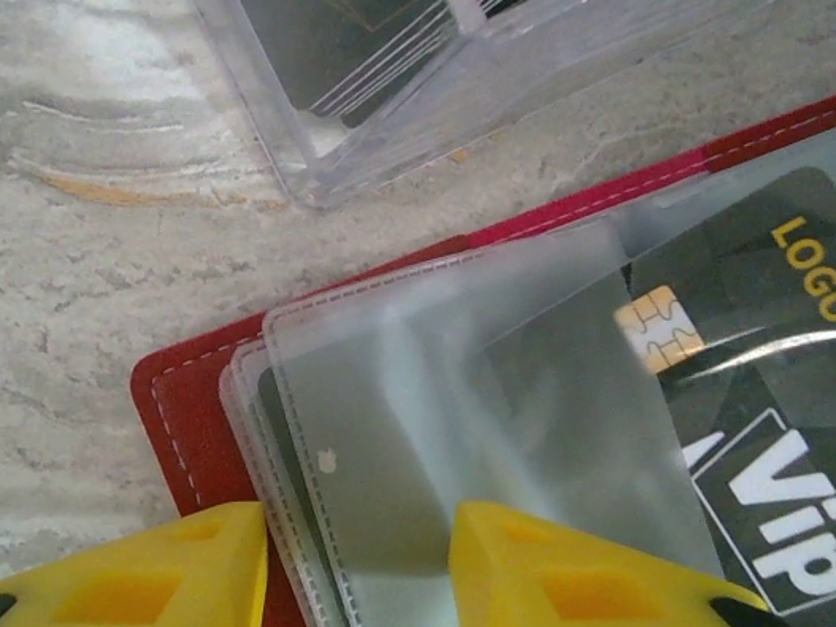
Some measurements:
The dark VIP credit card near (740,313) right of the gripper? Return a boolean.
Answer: True
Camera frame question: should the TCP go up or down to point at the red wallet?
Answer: up
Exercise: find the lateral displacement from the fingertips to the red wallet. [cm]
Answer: 2.9 to the left
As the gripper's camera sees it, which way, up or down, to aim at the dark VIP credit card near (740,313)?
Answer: up
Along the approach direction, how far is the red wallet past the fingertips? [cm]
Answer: 1.3
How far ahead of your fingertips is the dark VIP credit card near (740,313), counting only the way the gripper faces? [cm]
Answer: 1.5
